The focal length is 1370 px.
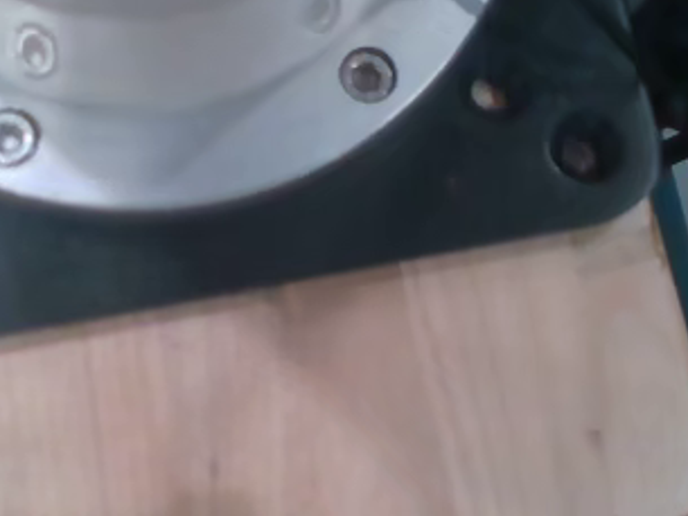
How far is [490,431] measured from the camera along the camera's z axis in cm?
21.7

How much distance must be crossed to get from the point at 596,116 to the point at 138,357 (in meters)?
0.082

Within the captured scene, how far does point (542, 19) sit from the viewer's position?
22.0cm

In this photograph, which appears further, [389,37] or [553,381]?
[553,381]

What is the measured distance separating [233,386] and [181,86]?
0.066 metres

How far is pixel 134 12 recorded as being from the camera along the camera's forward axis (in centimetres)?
13.6

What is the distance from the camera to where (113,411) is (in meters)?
0.212

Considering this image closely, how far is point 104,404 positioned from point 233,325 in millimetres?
23

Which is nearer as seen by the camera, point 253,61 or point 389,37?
point 253,61

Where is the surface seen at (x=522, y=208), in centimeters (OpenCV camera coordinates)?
(2.8, -0.8, 21.8)

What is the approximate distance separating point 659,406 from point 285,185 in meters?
0.071

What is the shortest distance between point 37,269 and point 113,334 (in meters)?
0.016

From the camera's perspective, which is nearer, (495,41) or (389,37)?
(389,37)

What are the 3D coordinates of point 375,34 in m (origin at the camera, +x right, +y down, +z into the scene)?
(0.004, -0.028, 0.172)

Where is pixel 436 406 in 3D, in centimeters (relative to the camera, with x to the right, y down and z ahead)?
(1.4, 2.3, 21.7)

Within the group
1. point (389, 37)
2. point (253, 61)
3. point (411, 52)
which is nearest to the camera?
point (253, 61)

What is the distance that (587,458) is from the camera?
218 mm

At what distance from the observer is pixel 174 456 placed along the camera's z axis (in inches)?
8.34

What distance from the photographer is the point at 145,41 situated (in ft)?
0.473

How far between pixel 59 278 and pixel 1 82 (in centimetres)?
4.3

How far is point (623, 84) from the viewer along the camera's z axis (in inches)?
8.78

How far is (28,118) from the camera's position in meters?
0.188

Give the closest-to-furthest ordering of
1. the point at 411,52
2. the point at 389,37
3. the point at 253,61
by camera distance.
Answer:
the point at 253,61 < the point at 389,37 < the point at 411,52
